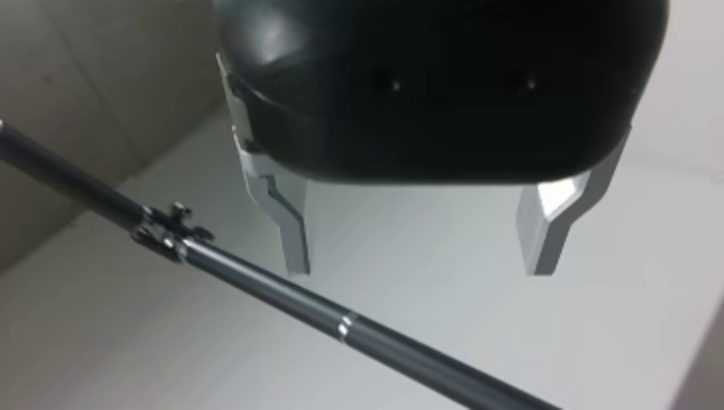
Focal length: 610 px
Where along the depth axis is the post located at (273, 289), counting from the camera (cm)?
59.8 cm
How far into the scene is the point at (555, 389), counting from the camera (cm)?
116.0 cm
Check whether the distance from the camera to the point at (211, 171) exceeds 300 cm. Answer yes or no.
No
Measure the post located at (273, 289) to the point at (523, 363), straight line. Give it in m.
0.789 m
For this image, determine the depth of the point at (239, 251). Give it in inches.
70.9 in
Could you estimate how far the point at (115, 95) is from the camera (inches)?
89.7 in
